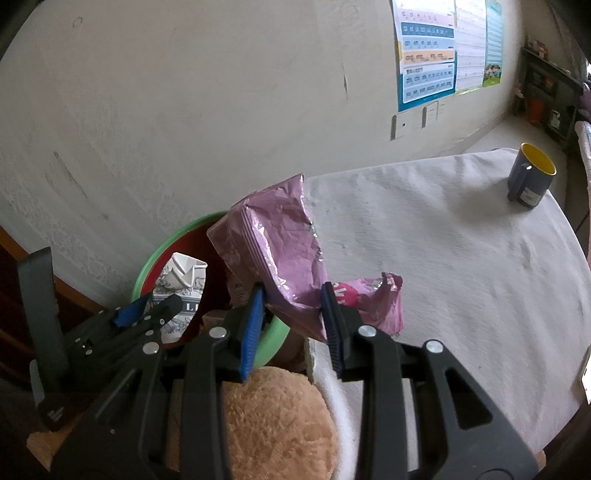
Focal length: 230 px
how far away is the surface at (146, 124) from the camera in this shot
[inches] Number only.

11.6

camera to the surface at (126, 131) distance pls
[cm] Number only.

28.1

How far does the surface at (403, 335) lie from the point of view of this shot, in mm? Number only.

202

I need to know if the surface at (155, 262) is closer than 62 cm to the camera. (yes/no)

Yes.

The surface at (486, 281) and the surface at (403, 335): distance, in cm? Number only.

13.4

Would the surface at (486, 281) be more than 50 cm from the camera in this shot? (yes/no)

No.

